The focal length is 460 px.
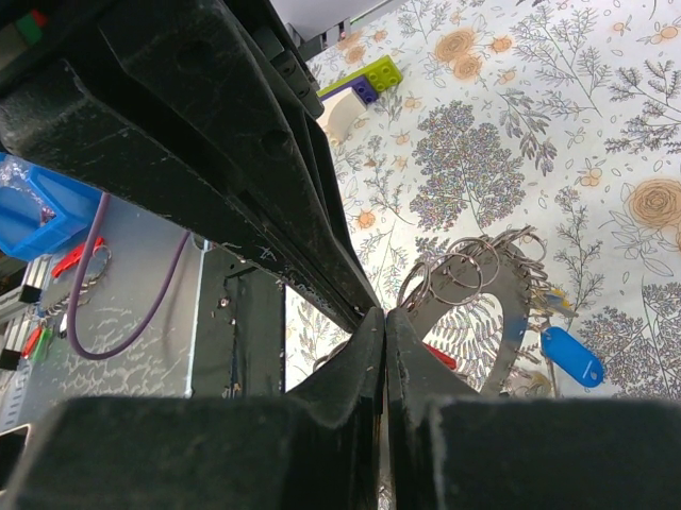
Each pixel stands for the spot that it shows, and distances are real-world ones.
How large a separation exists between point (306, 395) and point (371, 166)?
16.46 inches

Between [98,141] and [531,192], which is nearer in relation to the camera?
[98,141]

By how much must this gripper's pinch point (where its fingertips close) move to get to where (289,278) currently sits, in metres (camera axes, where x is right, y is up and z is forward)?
(-0.031, 0.012, 0.006)

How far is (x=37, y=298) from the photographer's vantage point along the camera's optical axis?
2.552ft

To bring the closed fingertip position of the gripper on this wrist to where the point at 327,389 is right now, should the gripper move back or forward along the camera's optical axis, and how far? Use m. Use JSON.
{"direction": "back", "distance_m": 0.066}

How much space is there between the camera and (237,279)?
1.705 ft

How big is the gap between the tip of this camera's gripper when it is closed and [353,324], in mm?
26

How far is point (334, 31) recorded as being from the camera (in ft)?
2.105

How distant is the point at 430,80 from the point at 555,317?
0.955 ft

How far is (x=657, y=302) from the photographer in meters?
0.278

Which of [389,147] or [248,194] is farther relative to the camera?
[389,147]

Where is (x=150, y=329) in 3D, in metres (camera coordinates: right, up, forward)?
(-0.227, -0.091, 0.578)

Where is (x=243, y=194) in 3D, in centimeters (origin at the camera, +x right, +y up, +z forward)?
(-2.7, 1.7, 13.5)

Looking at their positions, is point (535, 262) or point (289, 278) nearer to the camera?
point (289, 278)

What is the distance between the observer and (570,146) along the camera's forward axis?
357 mm

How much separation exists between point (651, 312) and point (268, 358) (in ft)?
1.072

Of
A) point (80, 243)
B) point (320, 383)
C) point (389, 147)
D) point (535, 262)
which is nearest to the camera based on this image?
point (320, 383)

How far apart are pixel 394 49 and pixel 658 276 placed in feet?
1.277

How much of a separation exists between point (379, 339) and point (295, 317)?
34.7 centimetres

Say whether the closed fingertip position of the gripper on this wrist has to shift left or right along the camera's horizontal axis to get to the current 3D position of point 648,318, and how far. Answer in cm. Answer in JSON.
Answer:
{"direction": "right", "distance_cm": 18.5}

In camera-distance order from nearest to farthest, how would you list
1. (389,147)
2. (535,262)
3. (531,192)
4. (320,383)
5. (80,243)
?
(320,383) < (535,262) < (531,192) < (389,147) < (80,243)

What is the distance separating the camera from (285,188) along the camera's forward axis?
0.444 ft

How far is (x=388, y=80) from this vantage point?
50.4 cm

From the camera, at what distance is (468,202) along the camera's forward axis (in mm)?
393

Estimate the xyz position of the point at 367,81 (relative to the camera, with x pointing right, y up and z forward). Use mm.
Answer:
(31, 190, 504)

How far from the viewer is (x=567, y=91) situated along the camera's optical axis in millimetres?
380

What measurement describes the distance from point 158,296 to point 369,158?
0.305m
